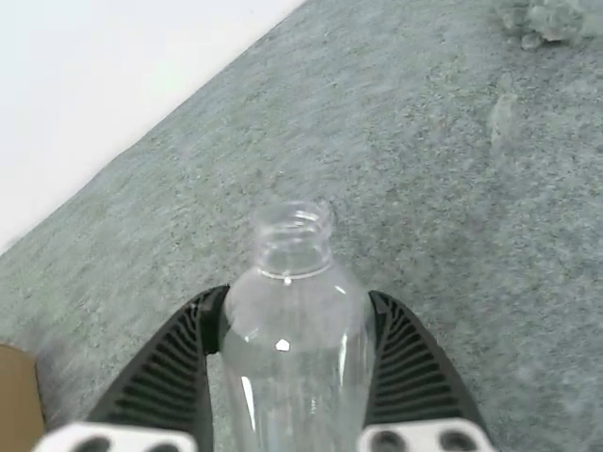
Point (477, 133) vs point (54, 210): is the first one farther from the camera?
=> nope
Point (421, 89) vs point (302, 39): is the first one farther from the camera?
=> nope
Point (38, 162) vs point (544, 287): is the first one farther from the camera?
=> yep
